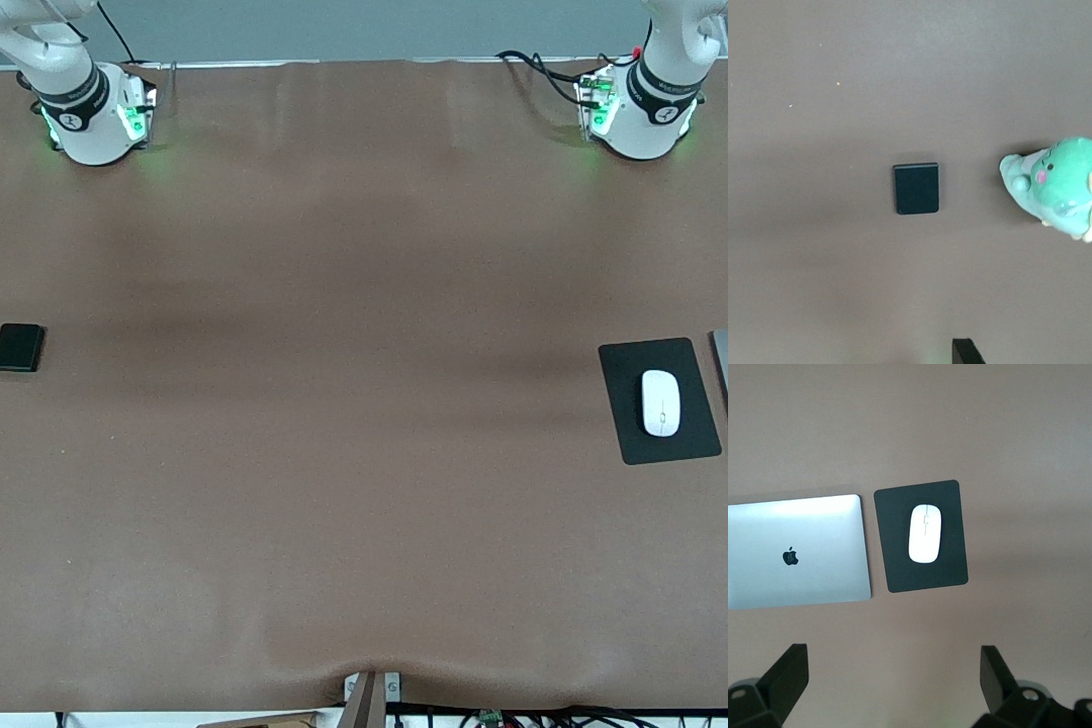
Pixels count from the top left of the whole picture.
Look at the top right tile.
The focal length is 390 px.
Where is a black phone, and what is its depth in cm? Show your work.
Location: (918, 187)
Endpoints: (915, 164), (918, 214)
Span in pixels = √((918 - 915)² + (214 - 164)²) = 50 px
Physical span ≈ 8.5 cm
Depth = focal length × physical span / span in pixels = 390 × 8.5 / 50 = 66.3 cm
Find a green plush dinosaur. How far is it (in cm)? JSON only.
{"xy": [1066, 185], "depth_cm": 46.6}
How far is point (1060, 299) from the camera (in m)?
0.700
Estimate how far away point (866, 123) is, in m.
0.621
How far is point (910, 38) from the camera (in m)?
0.578
